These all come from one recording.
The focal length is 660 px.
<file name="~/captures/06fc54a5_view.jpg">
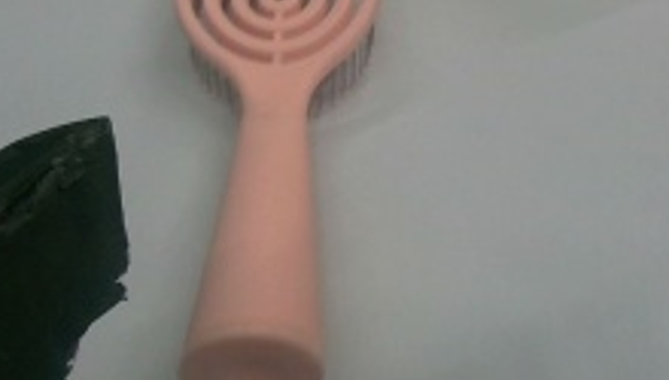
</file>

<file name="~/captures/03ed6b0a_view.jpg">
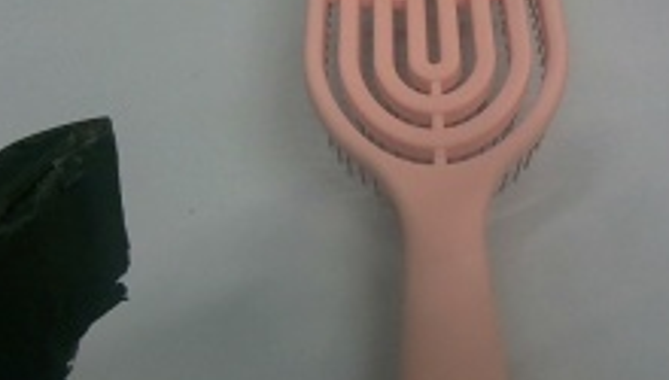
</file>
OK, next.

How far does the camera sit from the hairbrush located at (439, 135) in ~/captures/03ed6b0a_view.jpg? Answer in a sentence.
In camera coordinates, the hairbrush located at (439, 135) in ~/captures/03ed6b0a_view.jpg has a depth of 172 mm.

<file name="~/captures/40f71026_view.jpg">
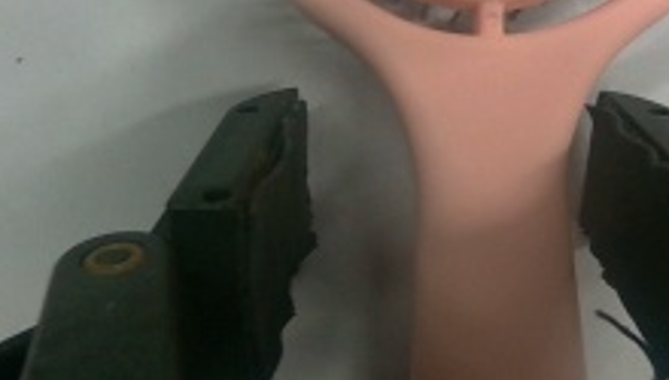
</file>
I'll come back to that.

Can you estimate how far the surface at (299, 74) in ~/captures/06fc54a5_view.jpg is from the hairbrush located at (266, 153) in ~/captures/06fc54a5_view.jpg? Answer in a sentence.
The vector from the hairbrush located at (266, 153) in ~/captures/06fc54a5_view.jpg to the surface at (299, 74) in ~/captures/06fc54a5_view.jpg has a length of 39 mm.

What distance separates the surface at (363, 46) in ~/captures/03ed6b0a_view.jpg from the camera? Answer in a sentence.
The z-distance from the camera to the surface at (363, 46) in ~/captures/03ed6b0a_view.jpg is 193 mm.

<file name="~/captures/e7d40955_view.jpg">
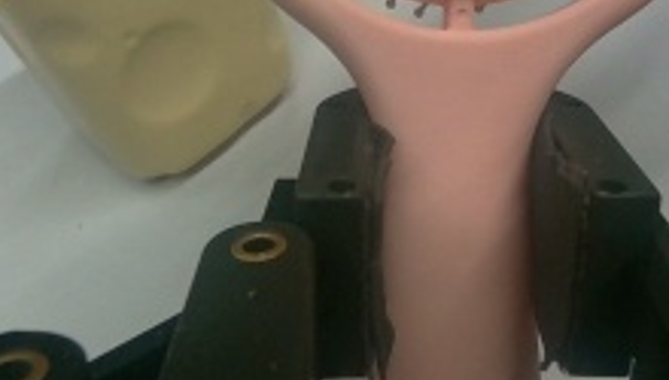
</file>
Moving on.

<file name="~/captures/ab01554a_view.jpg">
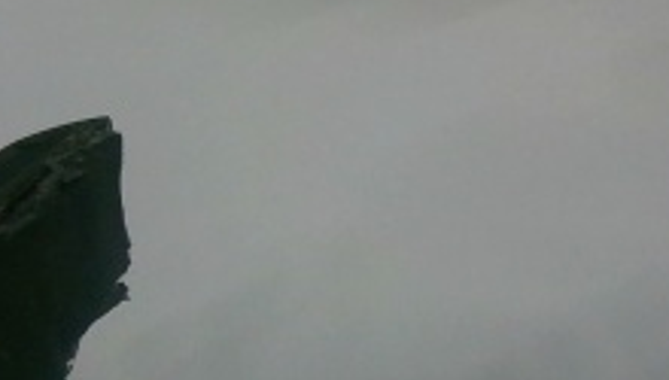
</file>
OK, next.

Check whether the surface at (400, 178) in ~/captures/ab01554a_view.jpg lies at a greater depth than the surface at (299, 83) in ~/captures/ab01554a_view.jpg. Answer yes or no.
no

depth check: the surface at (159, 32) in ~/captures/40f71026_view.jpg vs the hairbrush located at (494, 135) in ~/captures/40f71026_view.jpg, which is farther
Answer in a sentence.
Of the two, the surface at (159, 32) in ~/captures/40f71026_view.jpg and the hairbrush located at (494, 135) in ~/captures/40f71026_view.jpg, the farther is the surface at (159, 32) in ~/captures/40f71026_view.jpg.

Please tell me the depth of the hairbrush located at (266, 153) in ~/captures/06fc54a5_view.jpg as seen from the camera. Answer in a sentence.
The depth at the hairbrush located at (266, 153) in ~/captures/06fc54a5_view.jpg is 187 mm.

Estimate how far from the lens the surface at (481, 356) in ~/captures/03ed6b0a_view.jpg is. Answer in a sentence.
The surface at (481, 356) in ~/captures/03ed6b0a_view.jpg appears at a camera distance of 145 mm.

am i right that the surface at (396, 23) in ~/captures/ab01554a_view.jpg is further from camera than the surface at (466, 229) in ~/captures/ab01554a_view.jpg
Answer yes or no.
yes

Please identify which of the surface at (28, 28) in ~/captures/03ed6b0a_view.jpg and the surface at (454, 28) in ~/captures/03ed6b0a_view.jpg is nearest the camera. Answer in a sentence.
The nearer to the camera, of the surface at (28, 28) in ~/captures/03ed6b0a_view.jpg and the surface at (454, 28) in ~/captures/03ed6b0a_view.jpg, is the surface at (454, 28) in ~/captures/03ed6b0a_view.jpg.

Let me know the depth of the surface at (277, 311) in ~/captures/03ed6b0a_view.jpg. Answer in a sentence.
The surface at (277, 311) in ~/captures/03ed6b0a_view.jpg appears at a camera distance of 186 mm.

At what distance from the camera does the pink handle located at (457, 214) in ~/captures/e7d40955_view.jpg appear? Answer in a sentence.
The depth at the pink handle located at (457, 214) in ~/captures/e7d40955_view.jpg is 78 mm.

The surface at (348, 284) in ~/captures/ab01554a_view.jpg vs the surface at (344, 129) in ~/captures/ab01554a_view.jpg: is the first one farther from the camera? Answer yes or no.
no

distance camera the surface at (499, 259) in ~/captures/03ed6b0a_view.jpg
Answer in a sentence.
The estimated depth of the surface at (499, 259) in ~/captures/03ed6b0a_view.jpg from the camera is 183 mm.

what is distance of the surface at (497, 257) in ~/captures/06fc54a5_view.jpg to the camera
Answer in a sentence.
The image puts the surface at (497, 257) in ~/captures/06fc54a5_view.jpg at a depth of 194 mm.

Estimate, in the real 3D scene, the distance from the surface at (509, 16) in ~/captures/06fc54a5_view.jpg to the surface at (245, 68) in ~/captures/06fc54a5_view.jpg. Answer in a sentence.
The actual distance between the surface at (509, 16) in ~/captures/06fc54a5_view.jpg and the surface at (245, 68) in ~/captures/06fc54a5_view.jpg is close to 124 mm.

